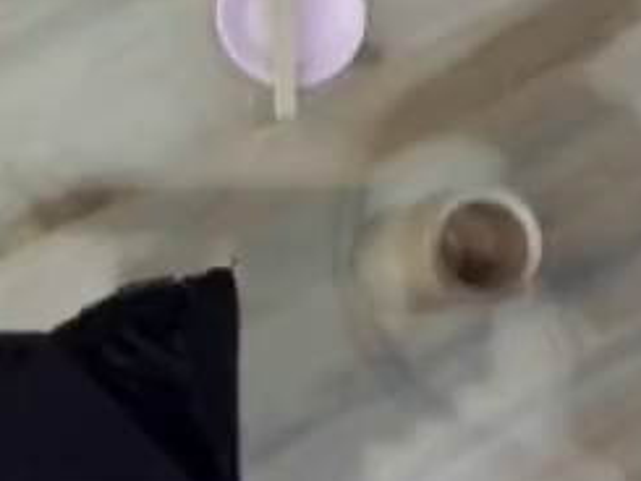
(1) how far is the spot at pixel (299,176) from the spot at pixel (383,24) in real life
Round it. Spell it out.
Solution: Four inches.
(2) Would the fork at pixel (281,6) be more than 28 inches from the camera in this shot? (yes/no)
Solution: No.
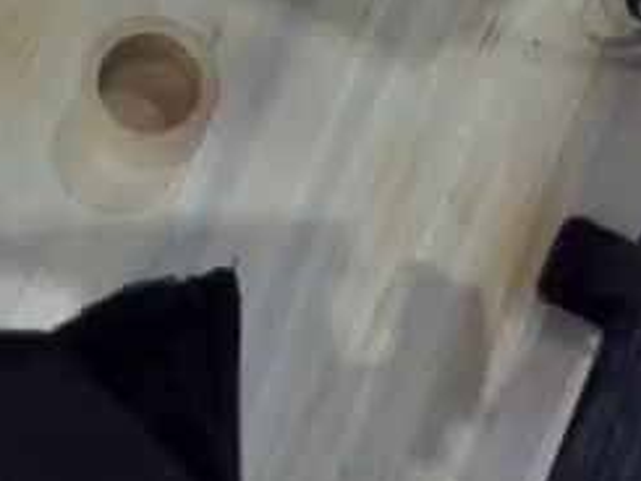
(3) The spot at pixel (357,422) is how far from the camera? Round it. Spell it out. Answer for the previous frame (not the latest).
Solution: Twenty inches.
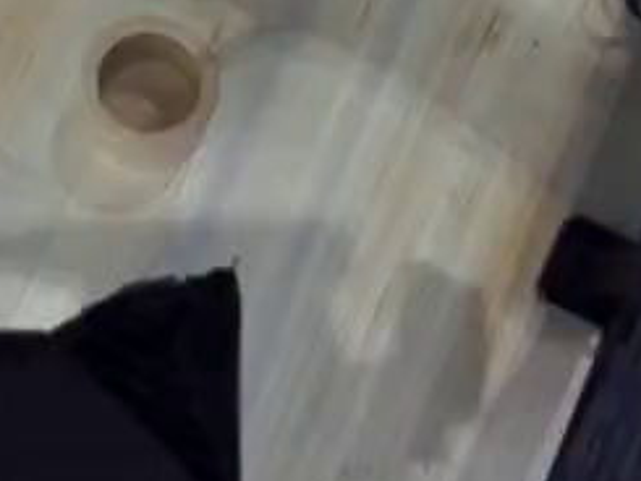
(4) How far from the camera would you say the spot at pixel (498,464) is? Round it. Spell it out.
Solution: Nineteen inches.
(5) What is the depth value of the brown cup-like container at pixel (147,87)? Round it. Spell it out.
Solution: Seventeen inches.
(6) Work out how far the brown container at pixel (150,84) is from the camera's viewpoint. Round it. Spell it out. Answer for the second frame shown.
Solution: Seventeen inches.
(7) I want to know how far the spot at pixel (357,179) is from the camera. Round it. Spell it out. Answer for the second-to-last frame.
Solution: Nineteen inches.
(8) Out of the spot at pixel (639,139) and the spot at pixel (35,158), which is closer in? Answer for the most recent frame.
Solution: The spot at pixel (35,158).
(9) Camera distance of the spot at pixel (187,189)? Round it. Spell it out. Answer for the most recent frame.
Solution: Eighteen inches.
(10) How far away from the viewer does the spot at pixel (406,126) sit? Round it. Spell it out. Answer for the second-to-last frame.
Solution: Nineteen inches.
